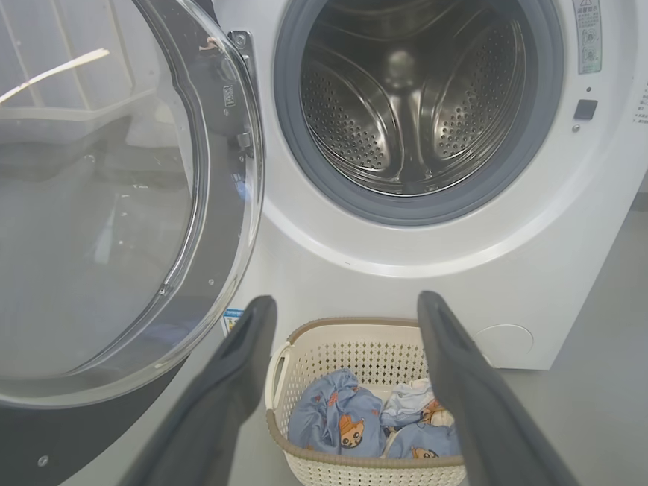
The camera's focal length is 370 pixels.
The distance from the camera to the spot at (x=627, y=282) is 84.5cm.
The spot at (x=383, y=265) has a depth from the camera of 54.7cm.
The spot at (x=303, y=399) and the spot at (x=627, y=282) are 84.5cm apart.
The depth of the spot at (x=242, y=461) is 53.6cm.
